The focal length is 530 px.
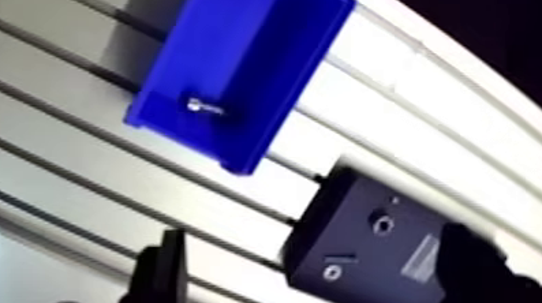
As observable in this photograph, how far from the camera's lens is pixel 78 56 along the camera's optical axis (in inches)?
16.22

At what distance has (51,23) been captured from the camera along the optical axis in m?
0.393

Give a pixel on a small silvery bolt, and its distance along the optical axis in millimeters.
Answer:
[204, 107], 425 millimeters

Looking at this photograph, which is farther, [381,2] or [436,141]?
[436,141]

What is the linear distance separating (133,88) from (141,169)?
7.4cm

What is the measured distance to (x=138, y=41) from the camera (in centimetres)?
41.1

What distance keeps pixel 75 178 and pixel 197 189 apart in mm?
112

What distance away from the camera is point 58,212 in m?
0.455

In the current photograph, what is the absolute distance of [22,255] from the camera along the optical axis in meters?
0.452

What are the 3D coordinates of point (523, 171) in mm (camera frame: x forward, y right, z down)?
(507, 267, 18)

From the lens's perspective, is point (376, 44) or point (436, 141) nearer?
point (376, 44)

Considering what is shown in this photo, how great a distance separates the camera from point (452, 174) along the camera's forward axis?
0.496 metres

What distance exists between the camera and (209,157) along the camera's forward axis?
419mm

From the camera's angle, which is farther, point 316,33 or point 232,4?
point 232,4

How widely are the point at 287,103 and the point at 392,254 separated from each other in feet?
0.737

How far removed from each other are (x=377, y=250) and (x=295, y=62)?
0.224m

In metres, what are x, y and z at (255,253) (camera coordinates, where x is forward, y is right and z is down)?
(0.499, -0.014, 0.098)

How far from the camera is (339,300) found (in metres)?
0.519
